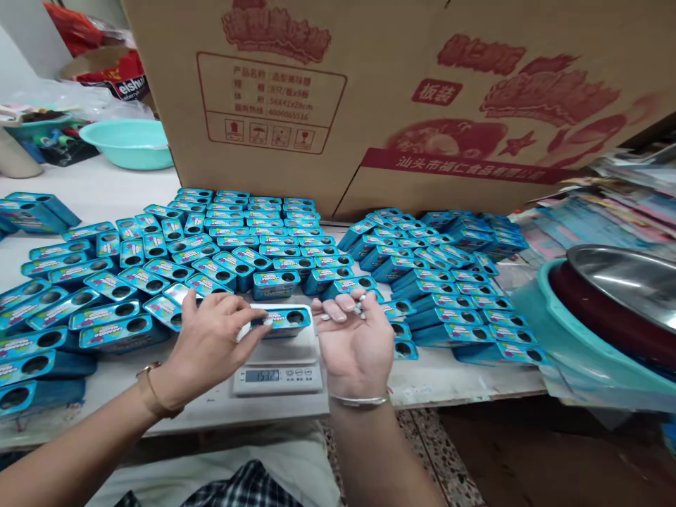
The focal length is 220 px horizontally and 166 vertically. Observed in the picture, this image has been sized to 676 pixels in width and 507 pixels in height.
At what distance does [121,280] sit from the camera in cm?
27.5

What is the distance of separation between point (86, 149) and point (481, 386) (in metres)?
1.309

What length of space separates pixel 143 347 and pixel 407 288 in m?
0.509

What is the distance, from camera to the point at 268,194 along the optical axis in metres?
0.552

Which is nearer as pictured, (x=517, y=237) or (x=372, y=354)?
(x=372, y=354)

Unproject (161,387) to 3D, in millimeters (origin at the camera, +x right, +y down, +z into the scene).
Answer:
(-158, 162, 167)

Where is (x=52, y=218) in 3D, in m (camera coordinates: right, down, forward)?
(-0.613, -0.101, 0.341)

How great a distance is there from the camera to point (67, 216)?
0.369m

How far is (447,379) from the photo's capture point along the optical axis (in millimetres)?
454

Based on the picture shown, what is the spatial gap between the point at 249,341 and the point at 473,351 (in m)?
0.417

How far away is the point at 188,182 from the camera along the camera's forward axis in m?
0.478

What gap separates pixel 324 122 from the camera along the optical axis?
0.415 metres

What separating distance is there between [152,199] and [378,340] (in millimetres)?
891

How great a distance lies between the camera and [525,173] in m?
0.666

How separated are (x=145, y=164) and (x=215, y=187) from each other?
410 mm

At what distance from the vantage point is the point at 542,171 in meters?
0.669

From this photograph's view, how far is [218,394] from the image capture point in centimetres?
29.5

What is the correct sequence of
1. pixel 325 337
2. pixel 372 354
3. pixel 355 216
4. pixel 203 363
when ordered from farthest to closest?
1. pixel 355 216
2. pixel 325 337
3. pixel 372 354
4. pixel 203 363

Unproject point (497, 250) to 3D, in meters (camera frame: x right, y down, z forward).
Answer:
(0.420, -0.010, 0.734)

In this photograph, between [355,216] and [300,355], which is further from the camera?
[355,216]

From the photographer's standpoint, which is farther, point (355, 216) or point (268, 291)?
point (355, 216)

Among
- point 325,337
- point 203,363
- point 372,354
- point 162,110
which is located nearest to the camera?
point 203,363

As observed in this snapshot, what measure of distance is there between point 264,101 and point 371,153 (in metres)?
0.246
